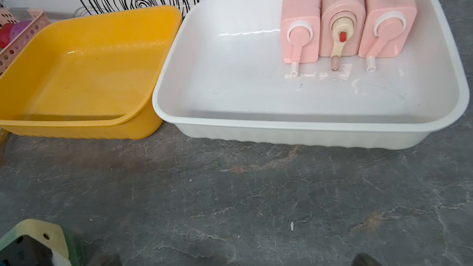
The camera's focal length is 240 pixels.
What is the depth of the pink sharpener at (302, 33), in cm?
32.2
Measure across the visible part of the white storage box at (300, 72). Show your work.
Actual size ≈ 35.2 cm
Edges: (155, 91), (458, 53)
Size in pixels = √((458 − 155)² + (91 − 53)²) = 305 px
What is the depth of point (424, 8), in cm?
30.3
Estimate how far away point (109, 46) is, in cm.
52.6
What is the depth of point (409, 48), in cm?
33.1
